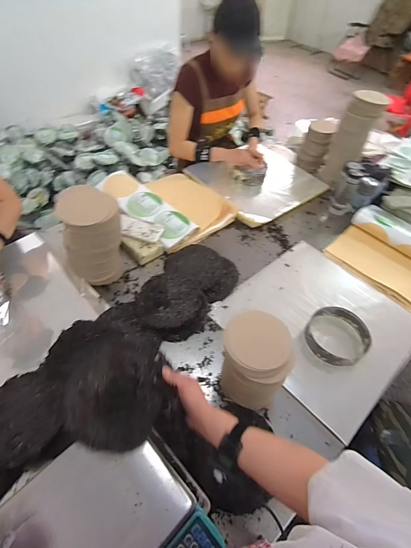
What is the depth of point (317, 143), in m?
1.405
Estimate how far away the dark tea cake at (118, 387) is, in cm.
57.2
